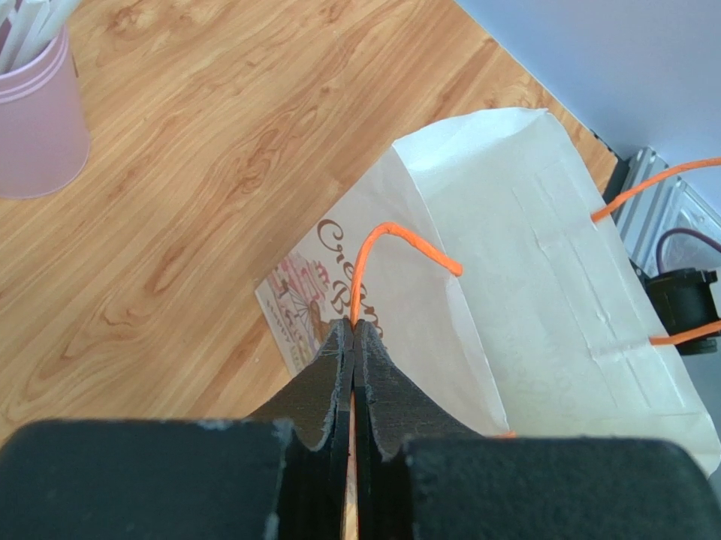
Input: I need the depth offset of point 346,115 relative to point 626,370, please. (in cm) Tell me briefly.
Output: The additional distance from the camera to point 346,115, beyond point 626,370, is 27.3 cm.
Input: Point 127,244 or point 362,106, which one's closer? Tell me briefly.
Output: Between point 362,106 and point 127,244, the one more in the foreground is point 127,244.
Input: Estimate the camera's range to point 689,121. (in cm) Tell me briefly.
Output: Looking through the camera, point 689,121 is about 68.4 cm away.
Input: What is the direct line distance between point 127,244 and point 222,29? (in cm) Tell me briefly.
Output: The Euclidean distance from point 127,244 to point 222,29 measures 25.4 cm.
